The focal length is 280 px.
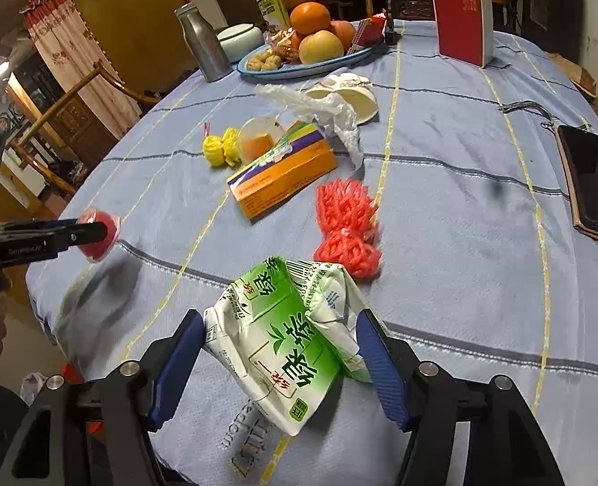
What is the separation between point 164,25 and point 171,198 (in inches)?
96.30

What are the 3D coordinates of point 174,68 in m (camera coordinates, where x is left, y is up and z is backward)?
(1.059, 1.530, -1.879)

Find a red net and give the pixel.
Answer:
(345, 225)

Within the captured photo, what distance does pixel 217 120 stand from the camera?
15.88 inches

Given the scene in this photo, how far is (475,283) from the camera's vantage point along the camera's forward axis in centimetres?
16.8

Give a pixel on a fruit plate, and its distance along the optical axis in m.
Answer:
(308, 69), 0.404 m

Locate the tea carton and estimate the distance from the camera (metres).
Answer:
(289, 342), 0.127 metres

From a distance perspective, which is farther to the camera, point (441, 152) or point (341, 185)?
point (441, 152)

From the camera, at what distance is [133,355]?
0.198m

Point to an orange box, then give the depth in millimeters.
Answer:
(284, 176), 245 millimeters

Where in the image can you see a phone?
(595, 185)

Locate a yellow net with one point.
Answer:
[221,149]

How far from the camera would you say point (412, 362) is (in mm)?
80

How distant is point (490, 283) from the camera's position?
16.4 centimetres

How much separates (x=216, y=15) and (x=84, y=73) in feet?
4.506

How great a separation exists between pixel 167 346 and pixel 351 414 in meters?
0.119

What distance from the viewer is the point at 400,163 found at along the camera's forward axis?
24.9 cm

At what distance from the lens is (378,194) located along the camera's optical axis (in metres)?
0.234

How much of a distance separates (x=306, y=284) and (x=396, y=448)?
115mm

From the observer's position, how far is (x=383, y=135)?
0.279 metres

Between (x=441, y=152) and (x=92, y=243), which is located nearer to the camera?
(x=92, y=243)

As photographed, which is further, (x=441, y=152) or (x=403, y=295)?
(x=441, y=152)

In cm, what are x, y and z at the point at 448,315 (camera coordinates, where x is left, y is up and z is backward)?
(-10.1, -4.8, -16.2)
